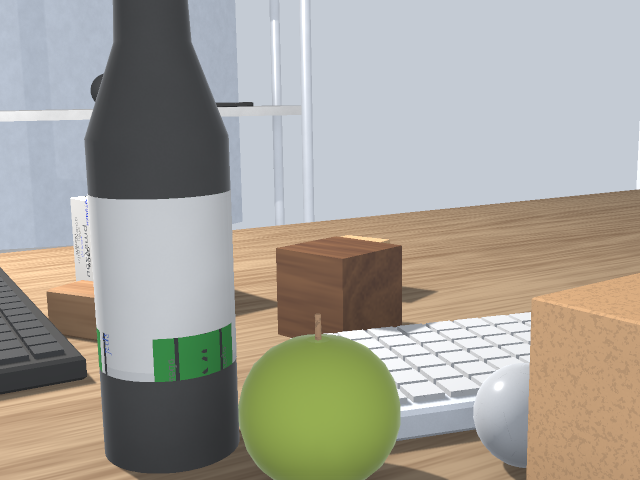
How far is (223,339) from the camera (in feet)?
1.12

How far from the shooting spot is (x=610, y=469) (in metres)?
0.27

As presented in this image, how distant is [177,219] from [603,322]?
163mm

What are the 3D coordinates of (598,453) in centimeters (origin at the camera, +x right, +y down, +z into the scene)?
(9.4, 7.2, 27.3)

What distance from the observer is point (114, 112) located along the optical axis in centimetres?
31.7

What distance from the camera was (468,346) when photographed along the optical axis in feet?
1.46

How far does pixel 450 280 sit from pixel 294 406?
0.41m

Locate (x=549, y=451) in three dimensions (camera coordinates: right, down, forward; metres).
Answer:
(0.083, 0.076, 0.290)

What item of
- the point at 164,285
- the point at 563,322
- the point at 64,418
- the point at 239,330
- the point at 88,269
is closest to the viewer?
the point at 563,322

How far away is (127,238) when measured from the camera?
1.051 ft

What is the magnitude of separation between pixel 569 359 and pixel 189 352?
0.15 metres

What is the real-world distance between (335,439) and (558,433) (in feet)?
0.26

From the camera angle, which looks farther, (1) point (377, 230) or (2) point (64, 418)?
(1) point (377, 230)

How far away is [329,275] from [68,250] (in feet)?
1.48

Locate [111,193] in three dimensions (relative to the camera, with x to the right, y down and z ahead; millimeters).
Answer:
(-83, -18, 320)

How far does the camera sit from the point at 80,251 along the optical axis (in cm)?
66.0

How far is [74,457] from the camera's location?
353 mm

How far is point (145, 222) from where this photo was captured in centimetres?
31.8

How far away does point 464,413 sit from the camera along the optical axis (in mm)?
370

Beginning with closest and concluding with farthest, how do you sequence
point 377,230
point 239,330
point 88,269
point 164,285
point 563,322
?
point 563,322, point 164,285, point 239,330, point 88,269, point 377,230

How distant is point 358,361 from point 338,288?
0.18m

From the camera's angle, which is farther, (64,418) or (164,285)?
(64,418)
